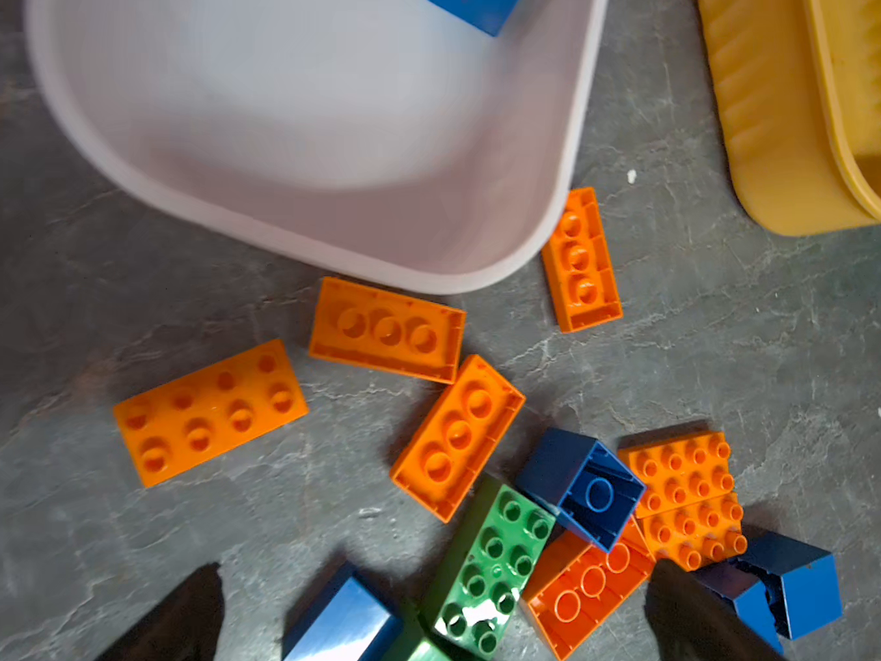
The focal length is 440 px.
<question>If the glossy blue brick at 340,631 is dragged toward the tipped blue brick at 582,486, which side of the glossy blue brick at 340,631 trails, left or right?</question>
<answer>Left.</answer>
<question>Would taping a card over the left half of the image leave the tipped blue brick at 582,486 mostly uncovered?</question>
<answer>Yes.</answer>
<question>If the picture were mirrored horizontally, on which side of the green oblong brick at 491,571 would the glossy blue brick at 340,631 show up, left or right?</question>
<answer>Right.</answer>
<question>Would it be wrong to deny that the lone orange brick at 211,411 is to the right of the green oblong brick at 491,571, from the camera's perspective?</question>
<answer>No.</answer>
